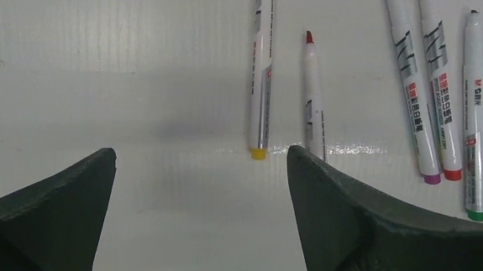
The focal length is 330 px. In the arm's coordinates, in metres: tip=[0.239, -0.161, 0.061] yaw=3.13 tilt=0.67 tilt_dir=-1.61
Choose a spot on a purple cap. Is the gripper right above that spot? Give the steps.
Purple cap: pixel (431, 179)
Going straight down, the gripper lands at: (202, 128)
Offset right in the image ≈ 0.137 m
Offset up in the image ≈ -0.031 m
Image right, in the arm's axes = (cos(yaw), sin(yaw)) = (cos(3.13), sin(3.13)) = (-1.000, 0.012)
Image up, in the arm's axes = (-sin(yaw), cos(yaw)) = (-0.012, -1.000)
Move = offset right × image right + offset up × image up = 0.137 × (-1.000, 0.012) + (-0.031) × (-0.012, -1.000) = (-0.137, 0.033) m
Goal = tip + move = (0.239, -0.161) + (-0.137, 0.033) = (0.102, -0.128) m
Distance to move = √((-0.137)² + 0.033²) = 0.141 m
Lined up (within 0.02 m)? 0.141 ≥ 0.02, so no
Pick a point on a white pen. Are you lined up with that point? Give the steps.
White pen: pixel (414, 85)
Going straight down, the gripper lands at: (202, 128)
Offset right in the image ≈ 0.120 m
Offset up in the image ≈ 0.027 m
Image right, in the arm's axes = (cos(yaw), sin(yaw)) = (cos(3.13), sin(3.13)) = (-1.000, 0.012)
Image up, in the arm's axes = (-sin(yaw), cos(yaw)) = (-0.012, -1.000)
Move = offset right × image right + offset up × image up = 0.120 × (-1.000, 0.012) + 0.027 × (-0.012, -1.000) = (-0.120, -0.026) m
Goal = tip + move = (0.239, -0.161) + (-0.120, -0.026) = (0.119, -0.187) m
Distance to move = √((-0.120)² + (-0.026)²) = 0.123 m
Lined up (within 0.02 m)? 0.123 ≥ 0.02, so no
